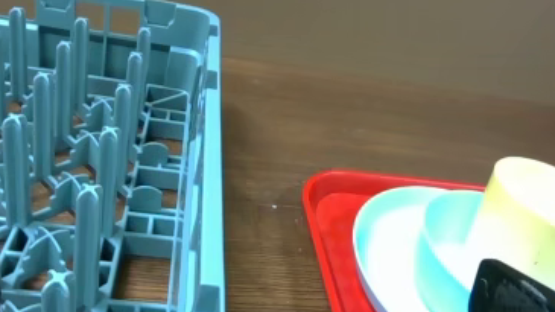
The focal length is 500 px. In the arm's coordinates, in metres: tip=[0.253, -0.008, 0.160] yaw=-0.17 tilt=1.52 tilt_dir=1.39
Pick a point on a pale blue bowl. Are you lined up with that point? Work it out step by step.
Pale blue bowl: pixel (441, 271)
Where the gripper would land if lowered straight down: below the picture
Gap right in the picture: about 0.154 m
Gap up in the picture: about 0.148 m
Picture right, in the arm's axes = (cos(yaw), sin(yaw)) = (cos(-0.17), sin(-0.17)) = (0.986, -0.169)
Picture up, in the arm's axes = (-sin(yaw), cos(yaw)) = (0.169, 0.986)
Move = gap right * picture right + gap up * picture up = 0.154 * (0.986, -0.169) + 0.148 * (0.169, 0.986) = (0.177, 0.120) m
New position = tip + move = (0.253, -0.008) + (0.177, 0.120) = (0.430, 0.112) m
Length of the move = sqrt(0.177^2 + 0.120^2) = 0.214 m
Lined up (within 0.02 m)? 0.214 >= 0.02, so no
